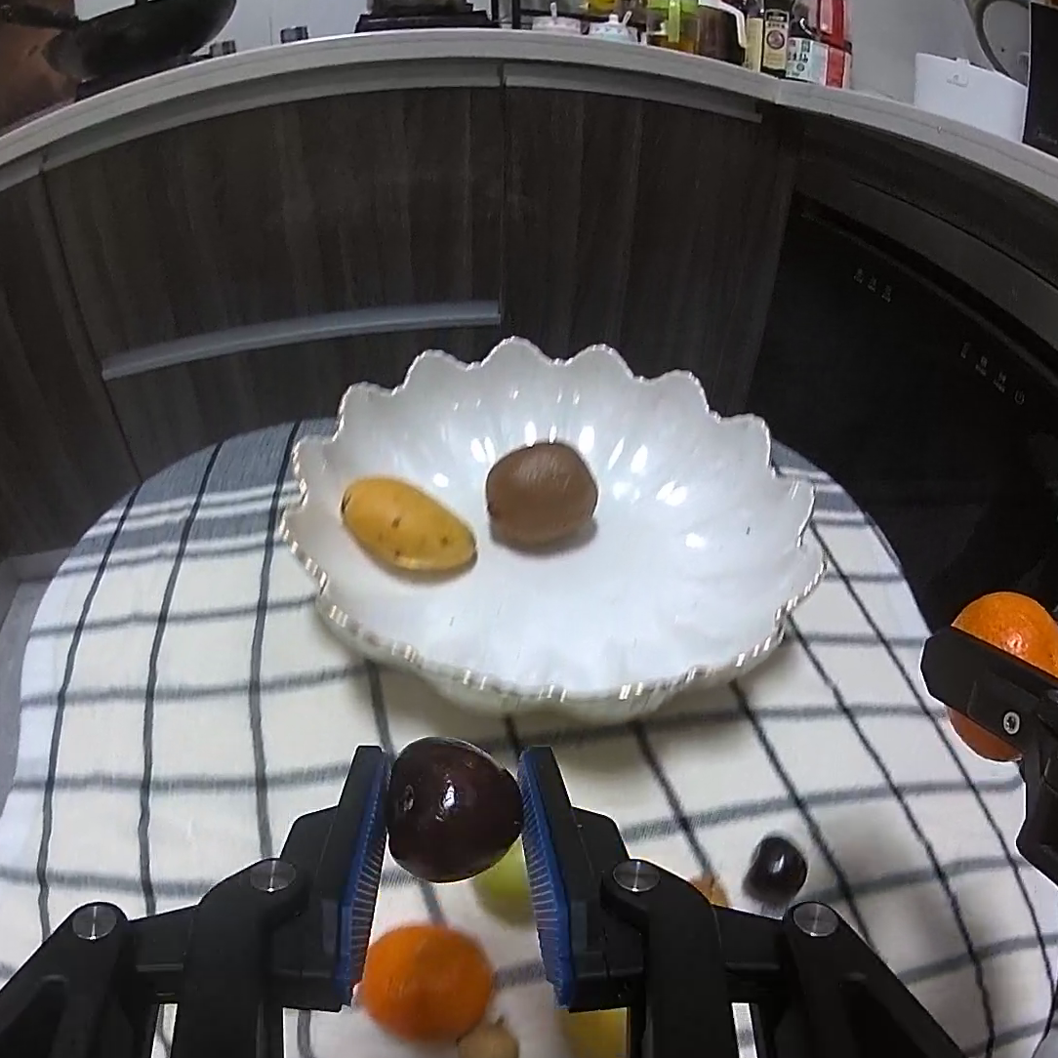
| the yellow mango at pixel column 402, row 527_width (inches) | 1.7 |
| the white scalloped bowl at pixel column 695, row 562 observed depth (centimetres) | 33.6 |
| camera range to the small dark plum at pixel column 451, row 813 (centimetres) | 10.2 |
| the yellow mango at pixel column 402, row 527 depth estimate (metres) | 0.309 |
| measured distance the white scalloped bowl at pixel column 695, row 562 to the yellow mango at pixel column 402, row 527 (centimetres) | 17.3 |
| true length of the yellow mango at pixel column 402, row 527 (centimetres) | 7.6 |
